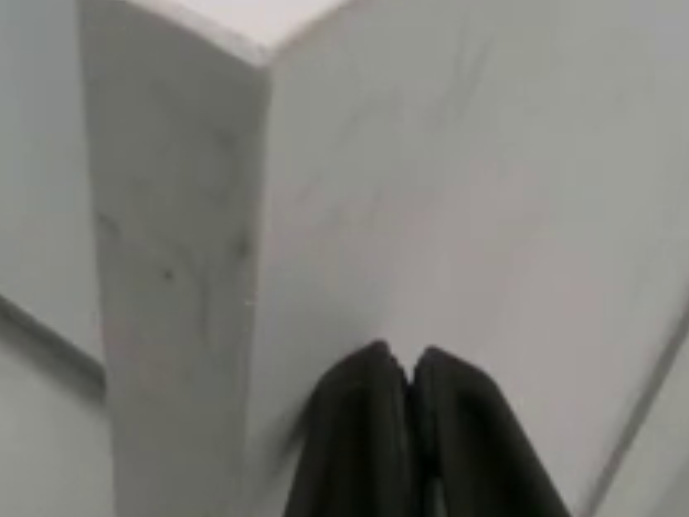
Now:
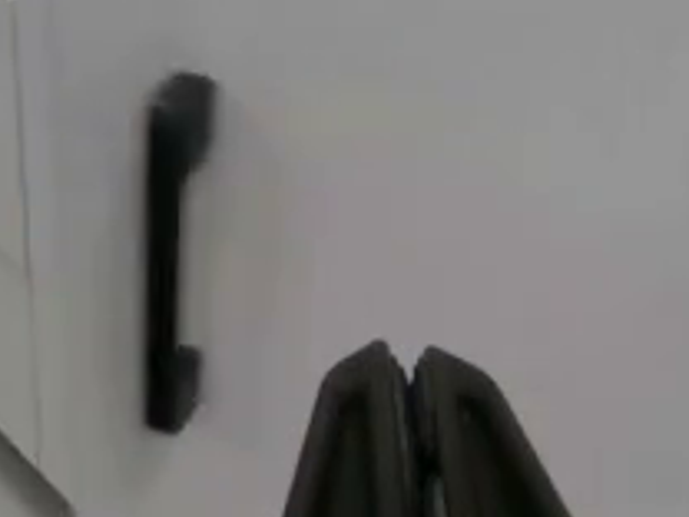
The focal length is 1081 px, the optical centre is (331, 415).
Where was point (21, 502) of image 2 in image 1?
out of view
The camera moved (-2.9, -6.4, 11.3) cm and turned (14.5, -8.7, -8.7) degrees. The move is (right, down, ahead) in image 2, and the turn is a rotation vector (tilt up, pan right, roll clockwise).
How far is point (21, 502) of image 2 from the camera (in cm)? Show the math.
Same point in image 1: out of view, so can't triangulate
Depth by eye ≈ 110.9 cm
